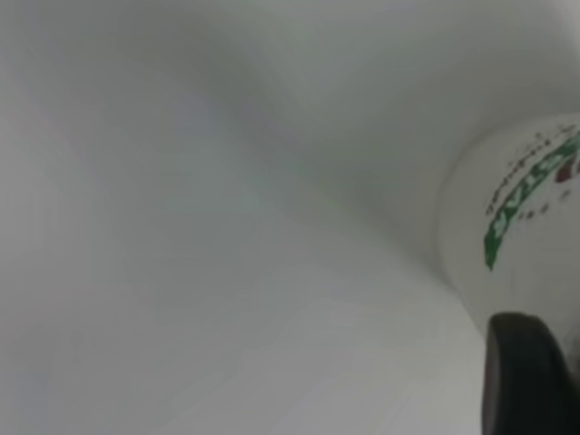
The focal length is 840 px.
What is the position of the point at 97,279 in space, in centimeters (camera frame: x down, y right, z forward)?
(1.6, -5.1, 22.7)

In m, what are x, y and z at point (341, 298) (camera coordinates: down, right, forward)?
(0.023, 0.015, 0.237)

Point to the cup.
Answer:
(576, 218)

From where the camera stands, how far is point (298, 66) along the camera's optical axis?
0.221 meters

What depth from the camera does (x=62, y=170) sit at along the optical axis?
8.65 inches

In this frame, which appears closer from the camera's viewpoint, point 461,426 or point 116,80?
point 116,80

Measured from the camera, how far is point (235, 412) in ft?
0.788

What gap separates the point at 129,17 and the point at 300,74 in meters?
0.046

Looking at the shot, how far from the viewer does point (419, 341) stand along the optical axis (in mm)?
243

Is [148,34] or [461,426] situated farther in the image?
[461,426]

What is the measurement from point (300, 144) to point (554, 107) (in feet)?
0.238

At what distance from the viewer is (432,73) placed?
0.742 feet

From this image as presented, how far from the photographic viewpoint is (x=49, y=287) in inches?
8.89

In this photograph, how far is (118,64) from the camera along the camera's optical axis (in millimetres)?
216

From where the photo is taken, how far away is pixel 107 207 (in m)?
0.223

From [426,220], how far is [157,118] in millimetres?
79

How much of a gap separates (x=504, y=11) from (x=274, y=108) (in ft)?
0.224
